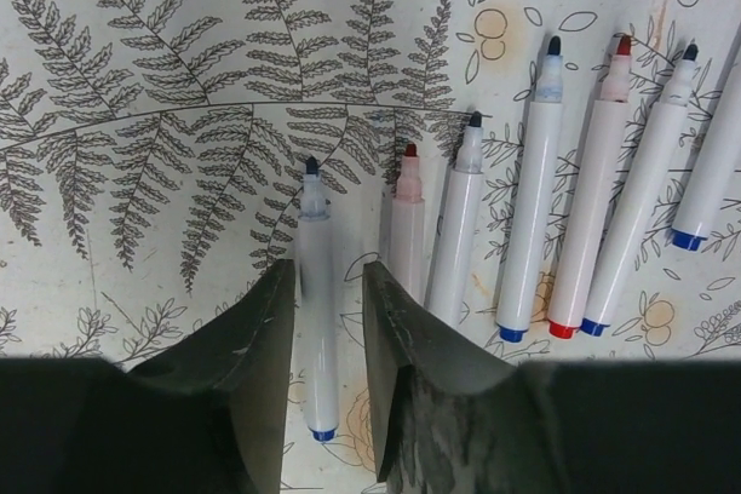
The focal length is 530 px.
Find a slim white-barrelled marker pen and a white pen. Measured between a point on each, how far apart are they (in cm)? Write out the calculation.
Slim white-barrelled marker pen: at (317, 282), depth: about 15.5 cm
White pen: at (521, 275), depth: about 15.3 cm
Offset in the image plane: about 6.0 cm
Depth offset = 15.5 - 15.3 = 0.2 cm
Distance = sqrt(offset in the image plane^2 + depth offset^2) = sqrt(6.0^2 + 0.2^2) = 6.0 cm
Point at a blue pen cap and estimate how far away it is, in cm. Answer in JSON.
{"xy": [684, 240], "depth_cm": 15.5}
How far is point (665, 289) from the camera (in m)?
0.167
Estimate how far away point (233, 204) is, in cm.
14.7
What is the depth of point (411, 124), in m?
0.145
